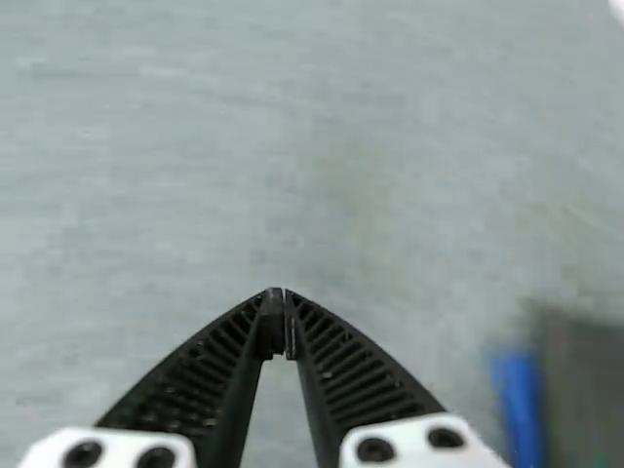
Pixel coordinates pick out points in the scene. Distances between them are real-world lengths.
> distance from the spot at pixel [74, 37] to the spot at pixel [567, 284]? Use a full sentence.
Going straight from the spot at pixel [74, 37] to the spot at pixel [567, 284] covers 43.3 centimetres.
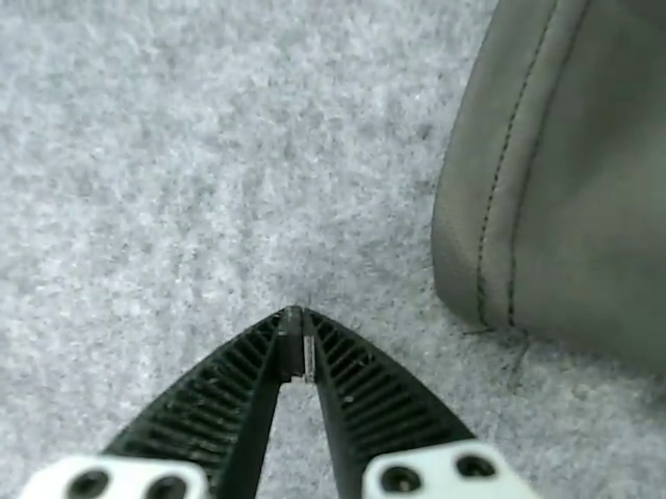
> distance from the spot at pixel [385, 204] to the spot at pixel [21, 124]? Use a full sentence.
Going straight from the spot at pixel [385, 204] to the spot at pixel [21, 124] covers 9.3 centimetres.
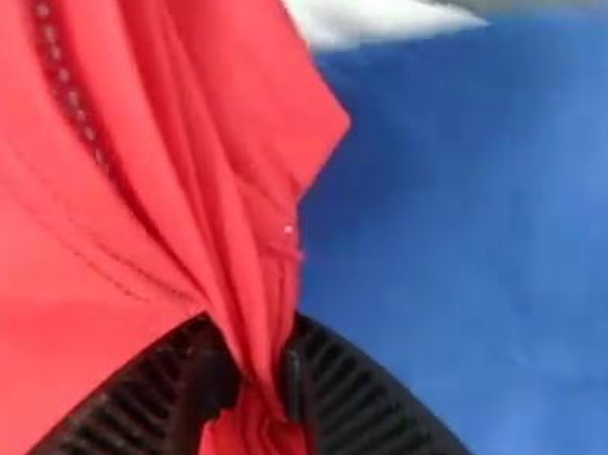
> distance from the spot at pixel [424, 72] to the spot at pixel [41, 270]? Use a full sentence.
Going straight from the spot at pixel [424, 72] to the spot at pixel [41, 270] covers 12.2 centimetres.
